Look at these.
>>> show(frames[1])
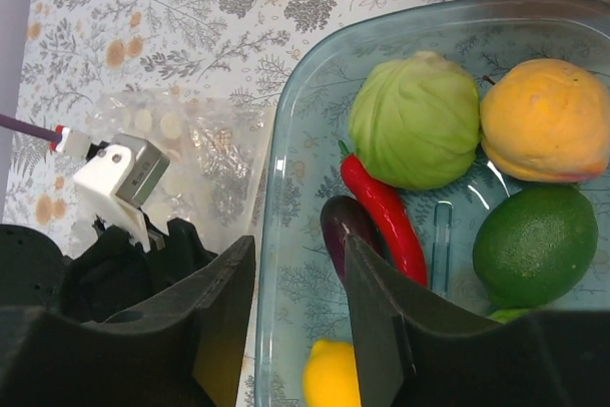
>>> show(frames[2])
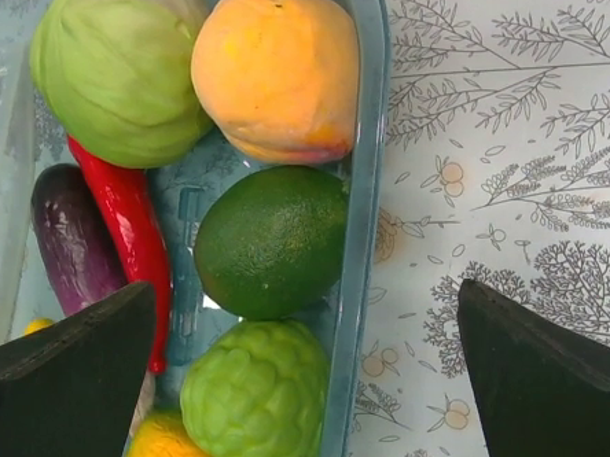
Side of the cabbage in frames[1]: right.
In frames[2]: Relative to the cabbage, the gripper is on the right.
